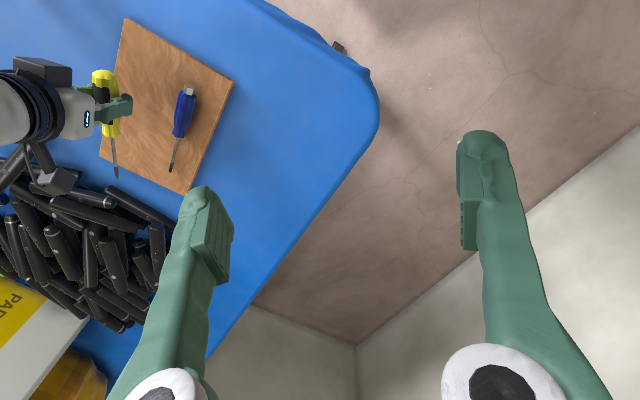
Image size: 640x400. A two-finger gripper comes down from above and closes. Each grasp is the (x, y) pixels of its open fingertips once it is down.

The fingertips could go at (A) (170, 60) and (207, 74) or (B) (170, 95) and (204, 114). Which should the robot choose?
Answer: B

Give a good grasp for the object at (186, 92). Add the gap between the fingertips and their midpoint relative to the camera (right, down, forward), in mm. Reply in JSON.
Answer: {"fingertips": [[168, 126], [192, 137]], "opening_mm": 42, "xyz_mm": [-240, -118, 528]}

